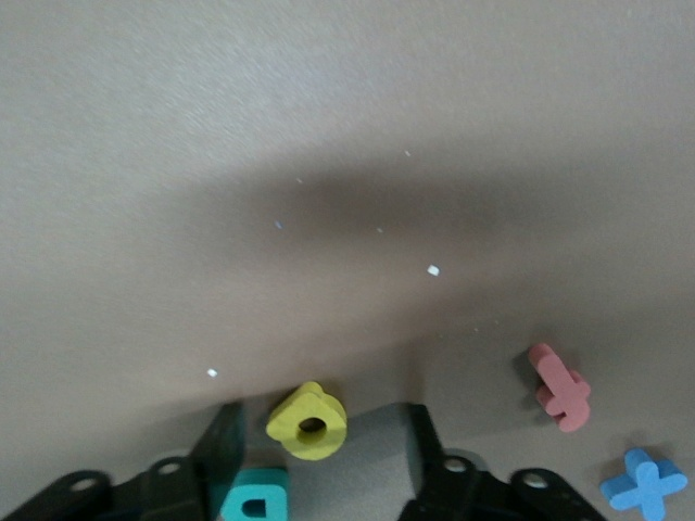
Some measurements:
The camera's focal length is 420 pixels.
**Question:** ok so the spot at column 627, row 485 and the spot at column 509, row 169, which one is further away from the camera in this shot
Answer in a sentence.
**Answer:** In this photo, of the spot at column 627, row 485 and the spot at column 509, row 169, the more distant one is the spot at column 627, row 485.

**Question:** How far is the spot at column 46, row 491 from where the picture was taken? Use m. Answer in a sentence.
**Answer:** From the lens, the spot at column 46, row 491 is about 0.102 m away.

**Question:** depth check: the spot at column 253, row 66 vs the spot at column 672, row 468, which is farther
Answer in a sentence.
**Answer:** Seen from the camera, of the spot at column 253, row 66 and the spot at column 672, row 468 the further one is the spot at column 672, row 468.

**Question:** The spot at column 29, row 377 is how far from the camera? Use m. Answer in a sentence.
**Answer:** In this image, the depth of the spot at column 29, row 377 is roughly 0.144 m.

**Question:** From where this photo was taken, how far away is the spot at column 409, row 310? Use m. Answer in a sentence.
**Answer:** From where the picture was taken, the spot at column 409, row 310 is about 0.142 m away.

